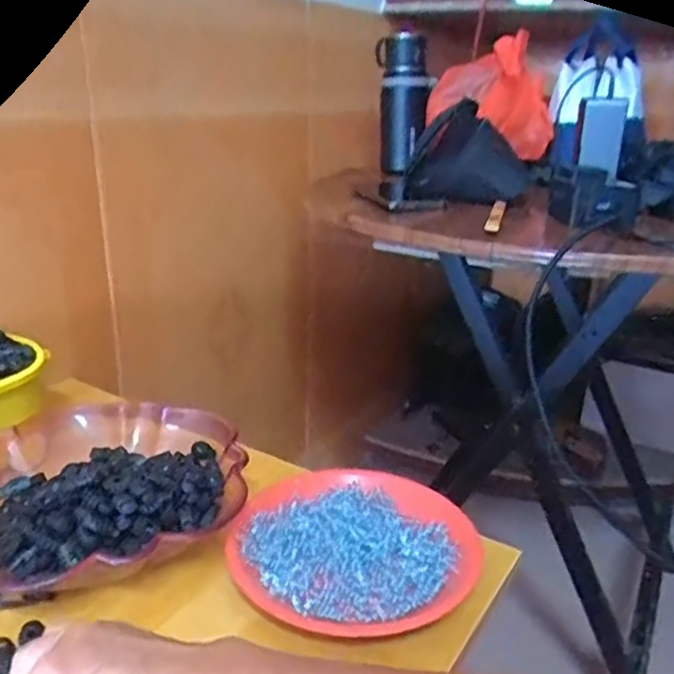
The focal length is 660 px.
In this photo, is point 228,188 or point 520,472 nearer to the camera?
point 228,188

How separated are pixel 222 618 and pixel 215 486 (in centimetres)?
10.0

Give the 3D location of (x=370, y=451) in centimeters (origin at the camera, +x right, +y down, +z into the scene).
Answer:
(8.6, 29.6, 170.2)

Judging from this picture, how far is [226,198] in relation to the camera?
4.020ft

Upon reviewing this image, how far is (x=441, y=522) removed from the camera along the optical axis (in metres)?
0.56

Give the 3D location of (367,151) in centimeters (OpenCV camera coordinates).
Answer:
(5.8, -35.1, 124.9)

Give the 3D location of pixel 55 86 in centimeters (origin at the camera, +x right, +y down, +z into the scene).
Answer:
(-33.3, -29.6, 78.1)

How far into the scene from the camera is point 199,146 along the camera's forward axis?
1188 mm

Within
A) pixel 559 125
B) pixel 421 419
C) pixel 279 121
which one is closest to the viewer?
pixel 559 125

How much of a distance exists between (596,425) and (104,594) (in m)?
1.19

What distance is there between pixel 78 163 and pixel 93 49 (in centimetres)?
14.8

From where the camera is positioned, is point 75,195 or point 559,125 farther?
point 559,125

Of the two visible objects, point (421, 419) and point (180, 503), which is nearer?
point (180, 503)

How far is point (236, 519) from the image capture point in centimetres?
52.9

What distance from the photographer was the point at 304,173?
123.7 cm

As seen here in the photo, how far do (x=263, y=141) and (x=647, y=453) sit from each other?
3.710 ft

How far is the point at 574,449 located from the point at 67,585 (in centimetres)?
123.9

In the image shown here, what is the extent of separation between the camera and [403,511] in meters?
0.58

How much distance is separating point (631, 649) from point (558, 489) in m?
0.56

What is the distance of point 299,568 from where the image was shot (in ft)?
1.67

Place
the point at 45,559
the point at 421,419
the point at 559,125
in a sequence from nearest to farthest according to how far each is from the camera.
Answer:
the point at 45,559 < the point at 559,125 < the point at 421,419

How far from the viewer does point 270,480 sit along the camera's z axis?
2.125 feet

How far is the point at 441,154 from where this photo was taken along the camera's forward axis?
907 millimetres
